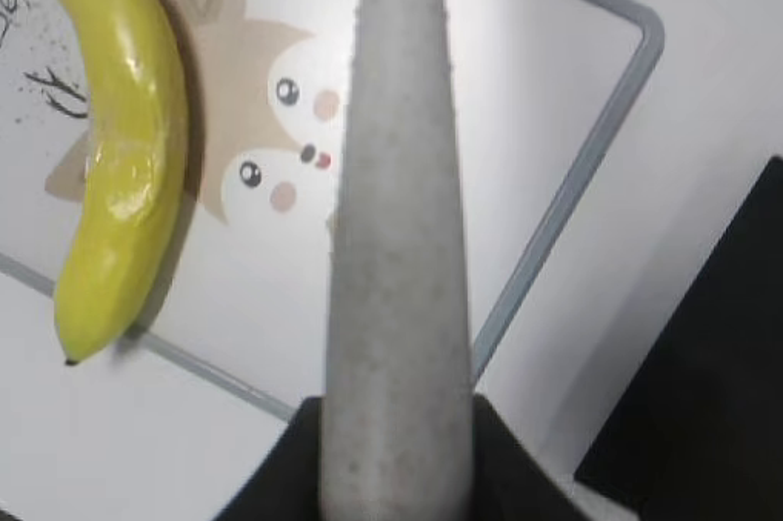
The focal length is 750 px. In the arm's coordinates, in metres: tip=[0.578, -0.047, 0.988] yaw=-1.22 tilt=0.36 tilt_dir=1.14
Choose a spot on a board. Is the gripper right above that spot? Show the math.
Board: pixel (585, 142)
Going straight down, the gripper lands at: (513, 279)
Gap right in the picture ~ 0.027 m
Gap up in the picture ~ 0.055 m
Picture right, in the arm's axes = (cos(yaw), sin(yaw)) = (cos(-1.22), sin(-1.22)) = (0.344, -0.939)
Picture up, in the arm's axes = (-sin(yaw), cos(yaw)) = (0.939, 0.344)
Move = gap right * picture right + gap up * picture up = 0.027 * (0.344, -0.939) + 0.055 * (0.939, 0.344) = (0.061, -0.006) m
New position = tip + move = (0.578, -0.047) + (0.061, -0.006) = (0.639, -0.053) m
Distance to move = sqrt(0.061**2 + (-0.006)**2) = 0.061 m
Lined up (within 0.02 m)? 0.061 >= 0.02, so no
